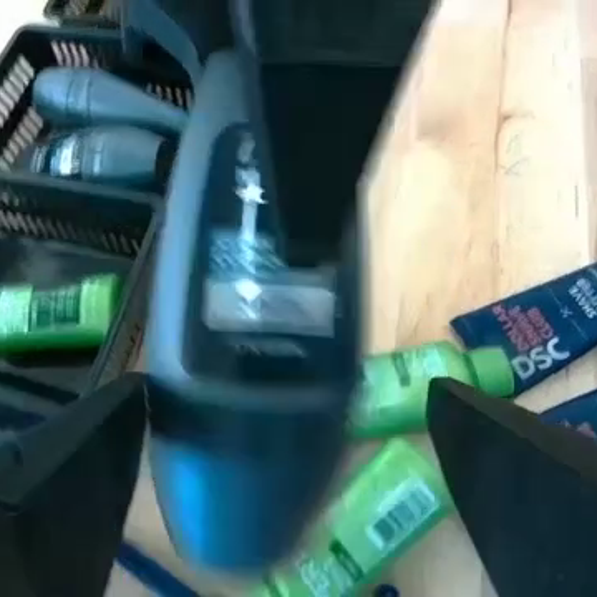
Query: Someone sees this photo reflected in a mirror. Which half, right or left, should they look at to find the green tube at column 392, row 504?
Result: left
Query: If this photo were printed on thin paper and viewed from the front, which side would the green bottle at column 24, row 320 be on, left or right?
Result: left
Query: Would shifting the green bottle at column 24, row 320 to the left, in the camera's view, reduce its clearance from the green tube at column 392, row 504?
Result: no
